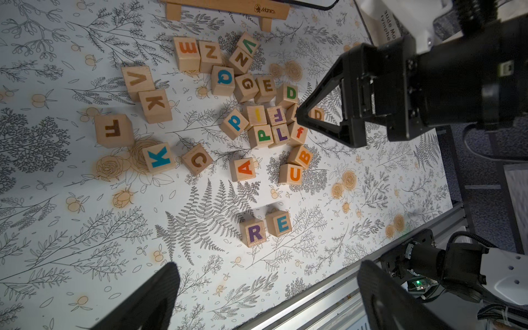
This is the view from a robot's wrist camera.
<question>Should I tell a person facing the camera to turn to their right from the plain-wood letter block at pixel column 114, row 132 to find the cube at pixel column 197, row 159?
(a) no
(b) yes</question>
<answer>(a) no</answer>
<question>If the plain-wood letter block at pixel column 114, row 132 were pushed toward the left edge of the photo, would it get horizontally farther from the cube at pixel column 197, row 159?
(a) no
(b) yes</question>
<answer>(b) yes</answer>
